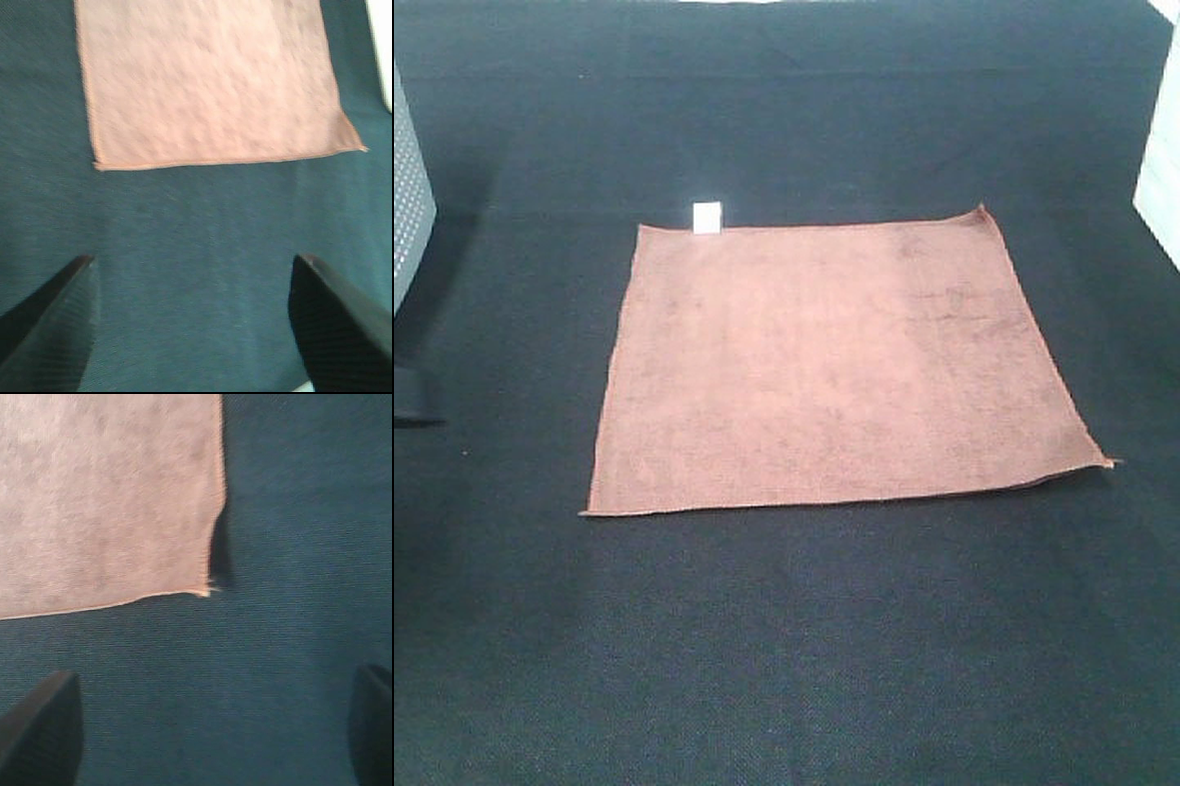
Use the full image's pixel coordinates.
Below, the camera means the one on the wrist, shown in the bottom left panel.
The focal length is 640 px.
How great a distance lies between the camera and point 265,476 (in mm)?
282

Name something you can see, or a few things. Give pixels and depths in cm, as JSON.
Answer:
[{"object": "towel", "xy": [41, 472], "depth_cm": 30.8}]

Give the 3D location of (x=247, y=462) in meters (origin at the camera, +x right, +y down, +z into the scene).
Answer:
(0.023, -0.057, 0.285)

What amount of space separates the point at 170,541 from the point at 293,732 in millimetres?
98

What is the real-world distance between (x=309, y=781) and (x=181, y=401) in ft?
0.580

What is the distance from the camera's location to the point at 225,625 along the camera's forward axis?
0.893 feet

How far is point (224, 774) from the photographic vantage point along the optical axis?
0.260 m

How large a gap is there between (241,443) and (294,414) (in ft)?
0.087

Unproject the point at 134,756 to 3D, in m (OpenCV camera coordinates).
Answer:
(-0.026, 0.070, 0.270)

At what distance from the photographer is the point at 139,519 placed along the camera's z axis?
0.291m

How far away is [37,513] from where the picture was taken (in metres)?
0.304

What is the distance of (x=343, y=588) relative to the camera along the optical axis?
263mm

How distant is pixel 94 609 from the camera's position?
28.8cm

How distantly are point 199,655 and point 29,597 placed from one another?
8.6 centimetres

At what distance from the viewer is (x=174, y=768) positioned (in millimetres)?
265
